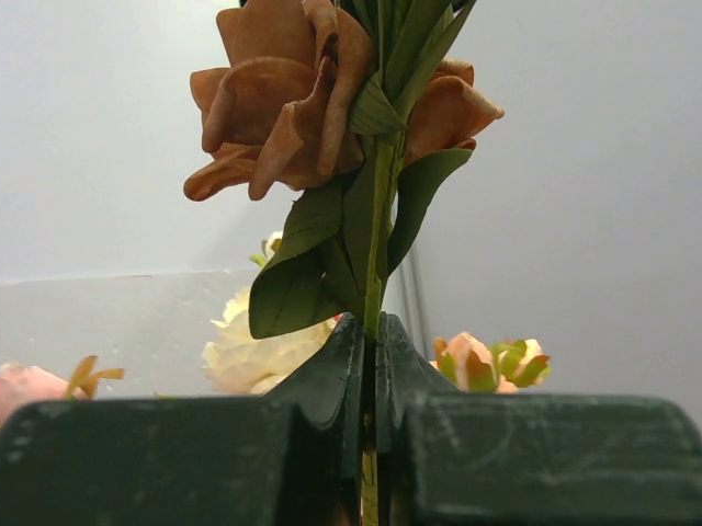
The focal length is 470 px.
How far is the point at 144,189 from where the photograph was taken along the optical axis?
54.9 centimetres

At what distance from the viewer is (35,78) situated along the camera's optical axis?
50.0 centimetres

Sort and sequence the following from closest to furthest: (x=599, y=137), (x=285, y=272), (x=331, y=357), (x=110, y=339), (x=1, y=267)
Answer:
(x=331, y=357), (x=285, y=272), (x=1, y=267), (x=110, y=339), (x=599, y=137)

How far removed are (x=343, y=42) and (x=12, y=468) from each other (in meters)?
0.09

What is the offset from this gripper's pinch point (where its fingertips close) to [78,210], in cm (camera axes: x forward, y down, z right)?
(35.5, -7.2, -28.6)

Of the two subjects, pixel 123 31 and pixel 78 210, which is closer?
pixel 78 210

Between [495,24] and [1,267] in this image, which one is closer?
[1,267]

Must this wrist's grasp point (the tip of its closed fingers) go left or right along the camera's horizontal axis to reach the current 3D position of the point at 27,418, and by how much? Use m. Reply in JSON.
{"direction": "left", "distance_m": 0.028}

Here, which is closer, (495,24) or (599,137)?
(599,137)

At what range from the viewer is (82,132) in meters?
0.52

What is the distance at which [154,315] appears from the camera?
1.751ft

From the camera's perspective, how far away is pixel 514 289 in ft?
2.09

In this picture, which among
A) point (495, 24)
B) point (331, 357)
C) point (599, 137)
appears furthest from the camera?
point (495, 24)

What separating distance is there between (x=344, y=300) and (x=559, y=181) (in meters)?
0.54

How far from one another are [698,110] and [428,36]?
525mm

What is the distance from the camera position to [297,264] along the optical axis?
133 millimetres

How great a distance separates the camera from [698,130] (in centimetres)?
47.7

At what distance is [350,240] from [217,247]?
1.630 feet

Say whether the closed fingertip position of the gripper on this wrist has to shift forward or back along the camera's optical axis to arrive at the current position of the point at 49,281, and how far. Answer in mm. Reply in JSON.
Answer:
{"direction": "forward", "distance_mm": 329}

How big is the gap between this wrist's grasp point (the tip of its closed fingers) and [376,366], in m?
0.05

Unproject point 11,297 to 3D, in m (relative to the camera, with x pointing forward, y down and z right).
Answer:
(0.457, 0.032, -0.316)

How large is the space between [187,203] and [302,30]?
1.673ft

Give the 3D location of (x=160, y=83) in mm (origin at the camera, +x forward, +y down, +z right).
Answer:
(583, -216, -228)

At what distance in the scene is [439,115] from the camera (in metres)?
0.12

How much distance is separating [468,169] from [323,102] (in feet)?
2.04

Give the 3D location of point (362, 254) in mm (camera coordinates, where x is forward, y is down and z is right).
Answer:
(126, -2, 3)

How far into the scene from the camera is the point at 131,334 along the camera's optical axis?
1.692 ft
